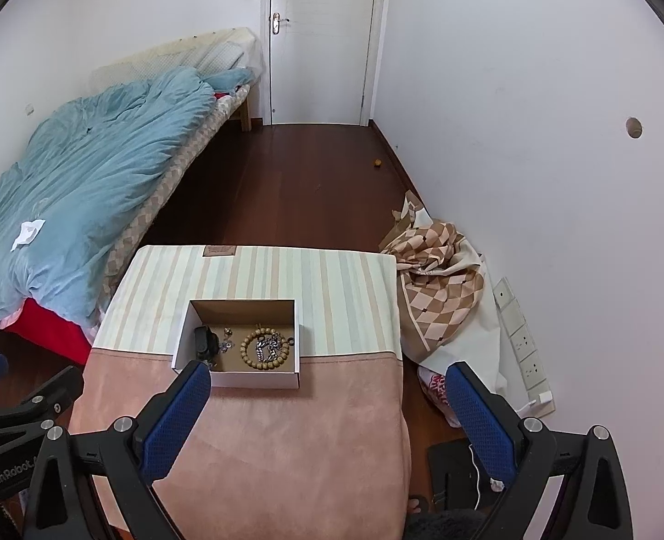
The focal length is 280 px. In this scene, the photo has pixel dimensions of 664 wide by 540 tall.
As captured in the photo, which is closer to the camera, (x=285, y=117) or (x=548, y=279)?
(x=548, y=279)

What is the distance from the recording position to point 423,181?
138.3 cm

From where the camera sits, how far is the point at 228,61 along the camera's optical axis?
1590 mm

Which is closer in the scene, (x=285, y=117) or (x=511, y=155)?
(x=511, y=155)

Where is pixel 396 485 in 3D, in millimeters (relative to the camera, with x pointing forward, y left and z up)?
(307, -93, -301)

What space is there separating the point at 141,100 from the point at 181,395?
1.997 meters

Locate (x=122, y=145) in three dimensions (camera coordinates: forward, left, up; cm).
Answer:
(68.9, 69.6, 42.7)

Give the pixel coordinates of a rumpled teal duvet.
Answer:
(77, 163)

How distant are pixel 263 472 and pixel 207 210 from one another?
1.354 metres

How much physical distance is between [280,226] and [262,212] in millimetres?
151

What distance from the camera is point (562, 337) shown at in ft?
1.684

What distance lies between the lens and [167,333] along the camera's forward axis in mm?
438

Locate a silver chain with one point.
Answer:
[268,348]

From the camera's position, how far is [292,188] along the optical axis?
1.550 meters

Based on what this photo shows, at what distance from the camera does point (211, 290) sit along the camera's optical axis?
0.507 meters

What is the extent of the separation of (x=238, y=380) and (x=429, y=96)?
1.455 m

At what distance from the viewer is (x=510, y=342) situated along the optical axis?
0.715m

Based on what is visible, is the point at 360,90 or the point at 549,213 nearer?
the point at 549,213

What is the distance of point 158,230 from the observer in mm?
1262
